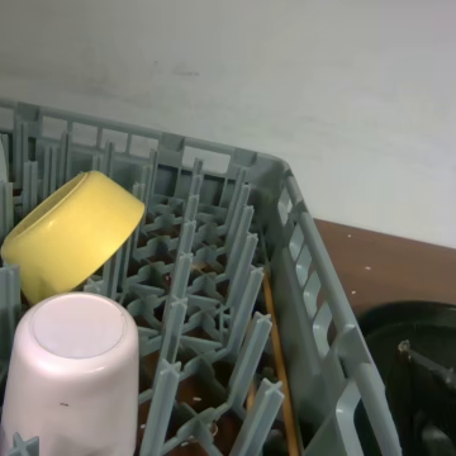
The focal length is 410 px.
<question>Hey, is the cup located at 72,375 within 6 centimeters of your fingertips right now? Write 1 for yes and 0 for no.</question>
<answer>0</answer>
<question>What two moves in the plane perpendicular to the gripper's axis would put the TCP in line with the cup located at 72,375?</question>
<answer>left 5.1 centimeters / down 6.5 centimeters</answer>
